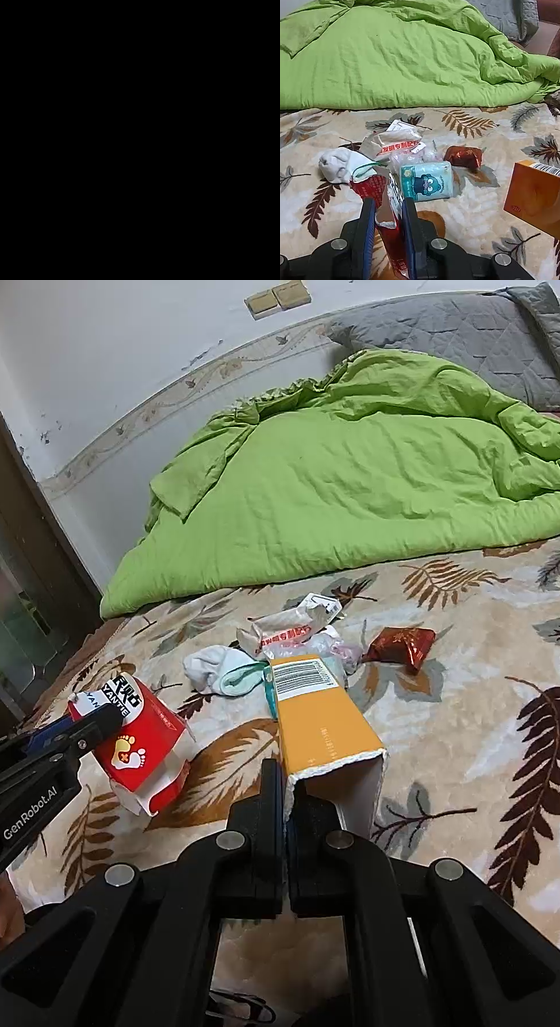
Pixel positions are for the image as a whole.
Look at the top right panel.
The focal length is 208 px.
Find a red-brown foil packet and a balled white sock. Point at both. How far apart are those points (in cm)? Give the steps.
Red-brown foil packet: pixel (463, 155), depth ~ 35.4 cm
Balled white sock: pixel (339, 164), depth ~ 32.6 cm
Difference in the image plane ~ 21.2 cm
Depth difference = 35.4 - 32.6 = 2.8 cm
Distance = sqrt(difference in the image plane**2 + depth difference**2) = sqrt(21.2**2 + 2.8**2) = 21.4 cm
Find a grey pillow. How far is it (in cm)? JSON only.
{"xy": [491, 2], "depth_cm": 68.9}
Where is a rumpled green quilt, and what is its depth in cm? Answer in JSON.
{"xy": [390, 60], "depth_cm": 61.2}
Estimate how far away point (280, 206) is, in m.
0.287
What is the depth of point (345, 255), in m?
0.075
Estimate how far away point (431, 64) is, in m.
0.624
